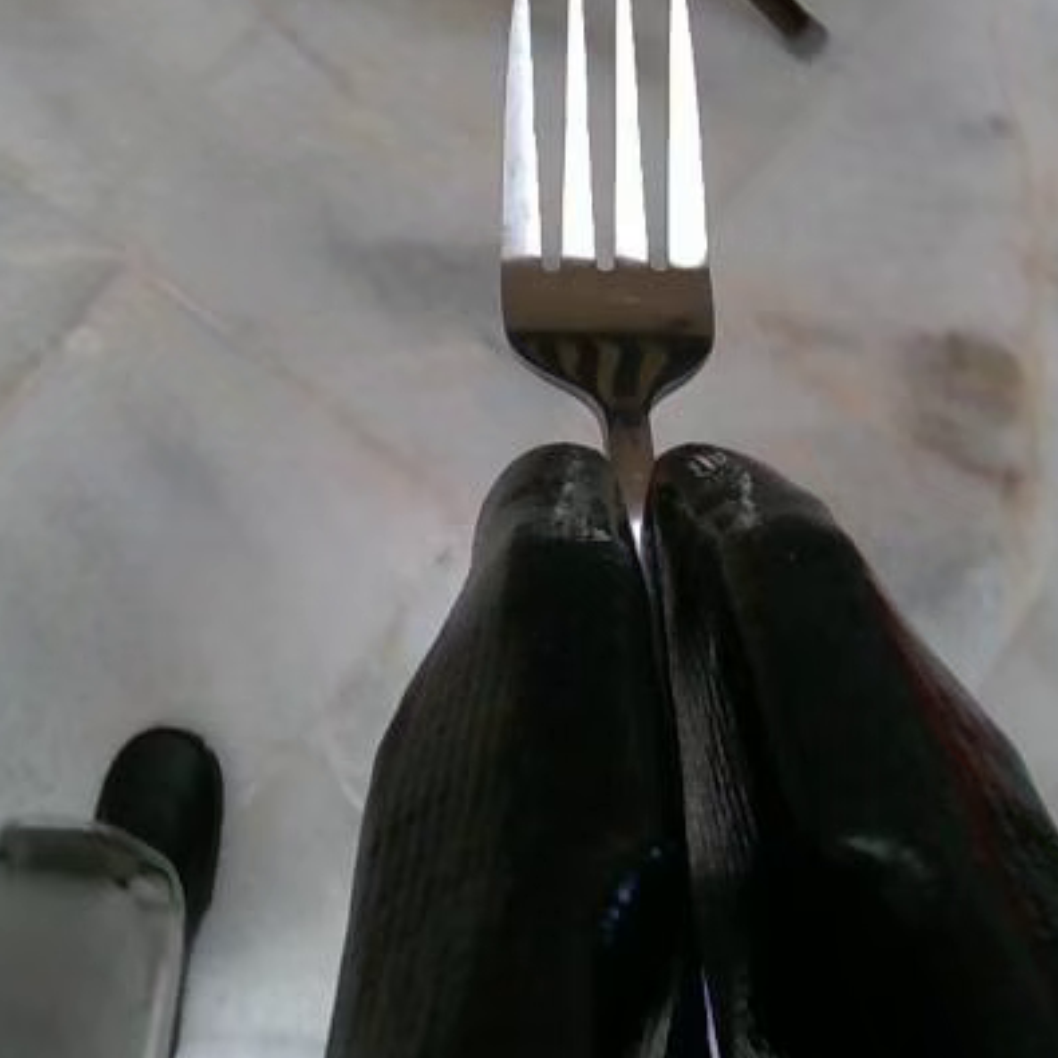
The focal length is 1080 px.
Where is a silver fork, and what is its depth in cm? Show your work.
Location: (614, 330)
Edges: (502, 274), (705, 259)
Apparent size = √((705 - 502)² + (274 - 259)²) = 204 px
Actual size ≈ 2.3 cm
Distance = focal length · actual size / apparent size = 1080 · 2.3 / 204 = 12.2 cm
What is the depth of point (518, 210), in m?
0.126
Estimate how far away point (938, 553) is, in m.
0.716
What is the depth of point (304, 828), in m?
0.627
